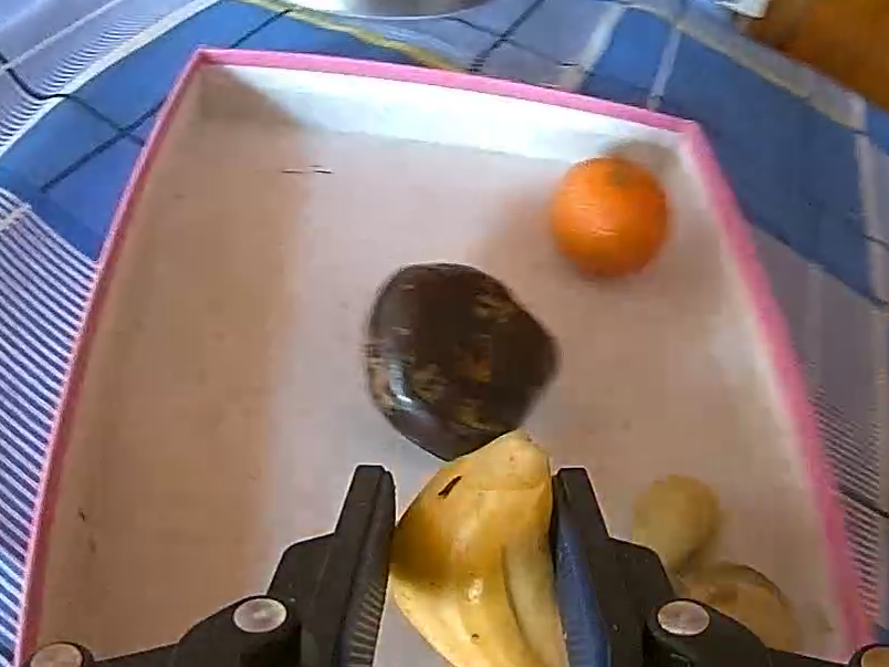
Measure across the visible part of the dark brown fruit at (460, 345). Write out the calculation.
True span ≈ 4.4 cm
Endpoints: (387, 419), (512, 294)
Span in pixels = √((512 − 387)² + (419 − 294)²) = 177 px
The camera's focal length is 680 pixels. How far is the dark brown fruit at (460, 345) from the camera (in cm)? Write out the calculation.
Distance = focal length × true span / span in pixels = 680 × 4.4 / 177 = 16.9 cm
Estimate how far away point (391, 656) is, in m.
0.138
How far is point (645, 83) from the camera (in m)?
0.312
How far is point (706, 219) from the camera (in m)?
0.228
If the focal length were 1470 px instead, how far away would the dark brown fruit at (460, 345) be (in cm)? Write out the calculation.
Distance = focal length × true span / span in pixels = 1470 × 4.4 / 177 = 36.5 cm
